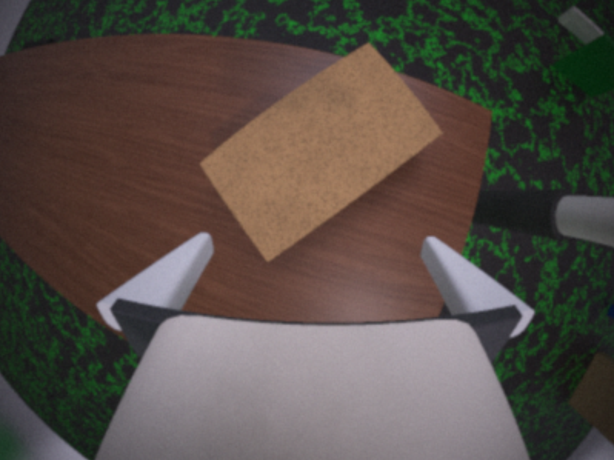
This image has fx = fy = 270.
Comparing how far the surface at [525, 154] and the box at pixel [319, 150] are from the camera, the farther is the surface at [525, 154].
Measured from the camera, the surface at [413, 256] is 35.9 centimetres away.
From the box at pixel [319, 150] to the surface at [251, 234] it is 11.6 centimetres.
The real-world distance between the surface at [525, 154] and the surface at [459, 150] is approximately 138.3 centimetres.
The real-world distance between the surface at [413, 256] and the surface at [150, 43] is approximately 56.4 centimetres.
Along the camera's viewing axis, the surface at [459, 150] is 33.5 centimetres out.
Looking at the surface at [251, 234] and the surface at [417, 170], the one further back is the surface at [417, 170].
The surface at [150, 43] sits 34.1 centimetres from the camera.
